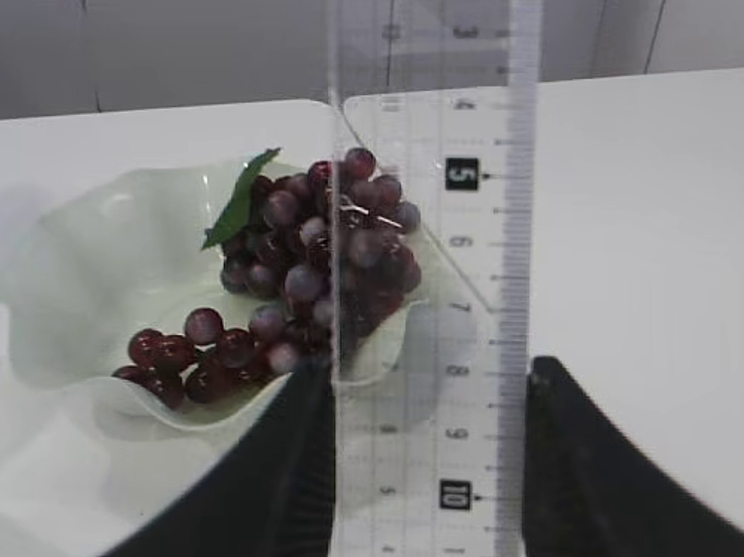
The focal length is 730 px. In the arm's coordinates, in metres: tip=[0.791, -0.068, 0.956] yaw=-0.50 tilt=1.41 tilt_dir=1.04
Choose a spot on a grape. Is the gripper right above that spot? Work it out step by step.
Grape: pixel (202, 323)
Spot straight below the gripper: (425, 378)
Gap right in the picture ~ -0.079 m
Gap up in the picture ~ 0.186 m
Picture right, in the arm's axes = (cos(yaw), sin(yaw)) = (cos(-0.50), sin(-0.50)) = (0.878, -0.479)
Picture up, in the arm's axes = (-sin(yaw), cos(yaw)) = (0.479, 0.878)
Move = gap right * picture right + gap up * picture up = -0.079 * (0.878, -0.479) + 0.186 * (0.479, 0.878) = (0.020, 0.201) m
Target = tip + move = (0.791, -0.068) + (0.020, 0.201) = (0.811, 0.133) m
Distance to move = sqrt(0.020**2 + 0.201**2) = 0.202 m
Lined up (within 0.02 m)? 0.202 >= 0.02, so no
